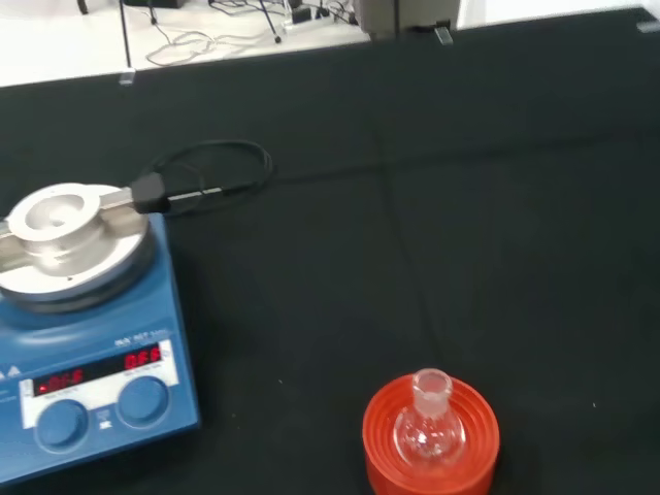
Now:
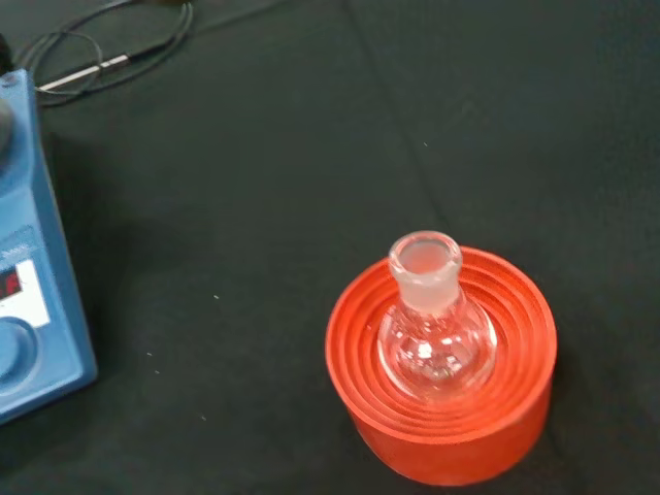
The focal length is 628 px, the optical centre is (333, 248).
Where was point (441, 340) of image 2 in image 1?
[432, 434]
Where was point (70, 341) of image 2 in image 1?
[190, 399]
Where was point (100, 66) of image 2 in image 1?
[202, 192]
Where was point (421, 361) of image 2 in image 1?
[419, 444]
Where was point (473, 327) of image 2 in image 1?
[452, 428]
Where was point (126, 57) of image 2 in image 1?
[220, 189]
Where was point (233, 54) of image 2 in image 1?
[300, 203]
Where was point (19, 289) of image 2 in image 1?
[159, 359]
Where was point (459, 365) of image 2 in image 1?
[440, 450]
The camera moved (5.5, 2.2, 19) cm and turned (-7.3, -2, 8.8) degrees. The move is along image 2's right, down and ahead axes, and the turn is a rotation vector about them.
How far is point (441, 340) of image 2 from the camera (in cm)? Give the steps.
In image 1: (432, 434)
Lens distortion: small
With the camera's turn undone = (432, 434) rotated by (7.3, 2, -8.8) degrees = (472, 333)
Shift in x = 472 - 441 = 31 px
Pixels from centre = 472 - 333 = 139 px
Depth = (focal length * move right - pixels from centre * move ahead) / shift = (628 * 5.5 - 139 * 19) / 31 = (3454 - 2641) / 31 = 813 / 31 = 26.2 cm
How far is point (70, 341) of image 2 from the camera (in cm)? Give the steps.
In image 1: (190, 399)
Lens distortion: small
With the camera's turn undone = (190, 399) rotated by (7.3, 2, -8.8) degrees = (234, 334)
Shift in x = 234 - 70 = 164 px
Pixels from centre = 234 - 333 = -99 px
Depth = (focal length * move right - pixels from centre * move ahead) / shift = (628 * 5.5 - (-99) * 19) / 164 = (3454 - (-1881)) / 164 = 5335 / 164 = 32.5 cm
